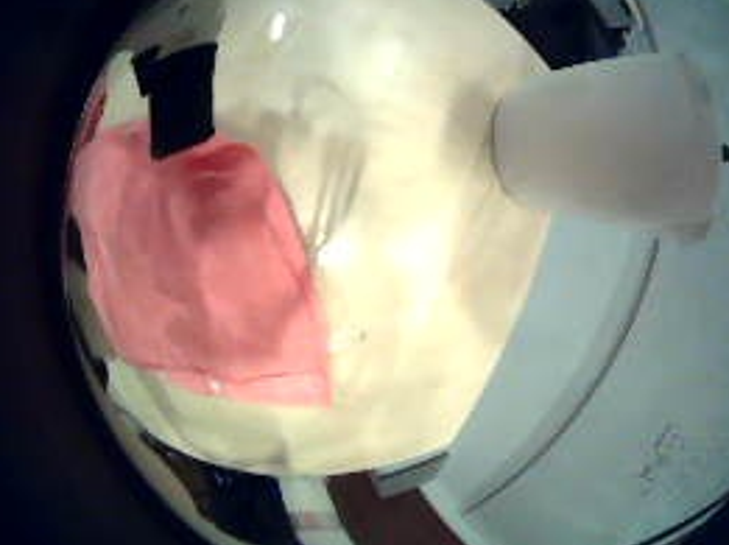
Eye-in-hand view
Q: Say the depth of the surface at [546, 152]. Tell me briefly.
A: Approximately 109 mm.
Q: How much further from the camera does the surface at [509, 412] appear to be than the surface at [456, 241]? Answer in a sentence.
A: My estimate is 461 mm.
Q: What's the distance to the surface at [336, 85] from the camera position? Tell me briefly.
A: 126 mm from the camera.
Q: Can you estimate how far the surface at [456, 241] is from the surface at [546, 152]? Tell me briefly.
A: About 125 mm, straight-line.
